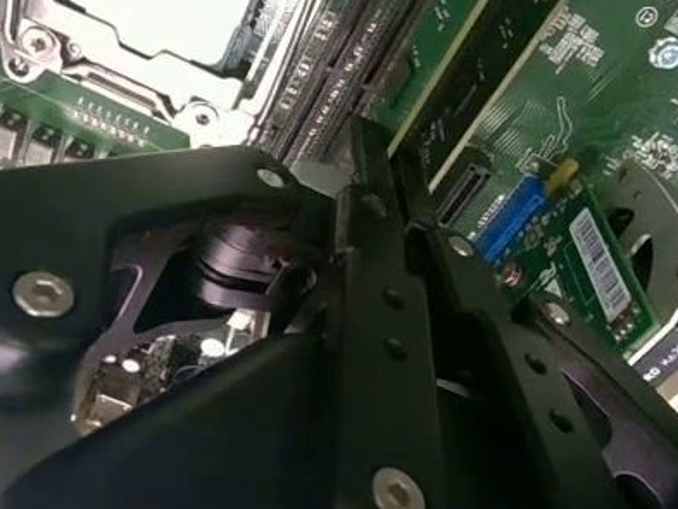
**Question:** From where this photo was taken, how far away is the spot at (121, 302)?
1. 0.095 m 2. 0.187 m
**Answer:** 1

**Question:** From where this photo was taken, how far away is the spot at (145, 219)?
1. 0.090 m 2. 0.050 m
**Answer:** 1

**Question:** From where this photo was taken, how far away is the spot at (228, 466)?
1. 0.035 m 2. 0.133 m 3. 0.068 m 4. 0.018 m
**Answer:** 3

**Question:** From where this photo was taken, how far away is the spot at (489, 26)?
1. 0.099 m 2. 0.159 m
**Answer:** 2

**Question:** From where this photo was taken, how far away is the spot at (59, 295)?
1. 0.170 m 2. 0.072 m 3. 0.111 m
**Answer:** 2

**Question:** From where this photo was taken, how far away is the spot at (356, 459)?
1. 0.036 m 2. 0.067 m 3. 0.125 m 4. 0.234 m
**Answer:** 2

